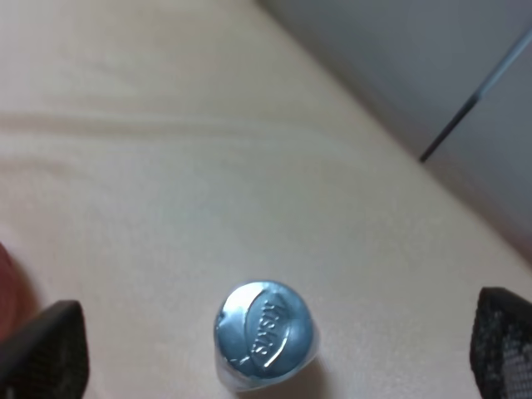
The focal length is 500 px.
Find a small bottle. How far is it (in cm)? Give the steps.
Location: (267, 338)
Opposite edges: (216, 345), (312, 321)
Apparent span = √((312 − 216)² + (345 − 321)²) = 99 px
Actual span ≈ 3.2 cm
Distance from the camera = focal length × actual span / apparent span = 500 × 3.2 / 99 = 16.2 cm
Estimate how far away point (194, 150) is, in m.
0.28
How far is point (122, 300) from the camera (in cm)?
24.2
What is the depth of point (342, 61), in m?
0.31
